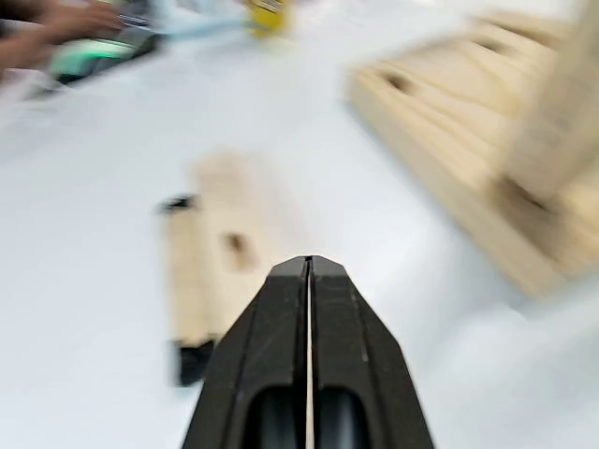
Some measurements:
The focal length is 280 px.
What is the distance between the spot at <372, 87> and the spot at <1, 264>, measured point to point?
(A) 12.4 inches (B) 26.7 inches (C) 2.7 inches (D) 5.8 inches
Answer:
A
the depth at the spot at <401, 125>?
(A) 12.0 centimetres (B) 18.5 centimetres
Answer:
B
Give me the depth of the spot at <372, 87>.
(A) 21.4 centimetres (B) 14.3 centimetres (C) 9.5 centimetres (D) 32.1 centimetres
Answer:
A
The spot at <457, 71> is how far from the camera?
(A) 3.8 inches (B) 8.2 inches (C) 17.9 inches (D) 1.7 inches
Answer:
B
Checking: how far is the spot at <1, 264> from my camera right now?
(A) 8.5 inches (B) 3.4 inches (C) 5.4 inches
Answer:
A
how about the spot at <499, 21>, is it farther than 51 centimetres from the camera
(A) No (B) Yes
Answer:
A
